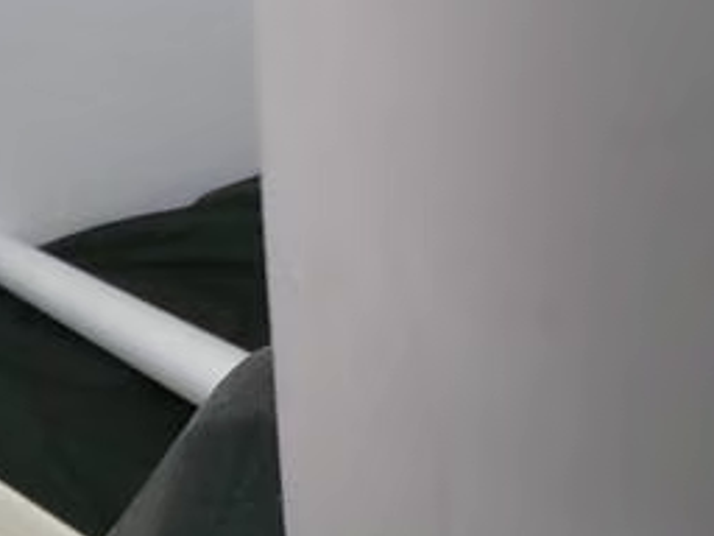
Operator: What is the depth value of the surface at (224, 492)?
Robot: 69 mm or so.
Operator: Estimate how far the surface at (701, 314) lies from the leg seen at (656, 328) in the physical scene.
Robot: Straight line: 2 mm.
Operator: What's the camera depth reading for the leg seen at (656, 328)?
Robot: The leg seen at (656, 328) sits about 52 mm away.
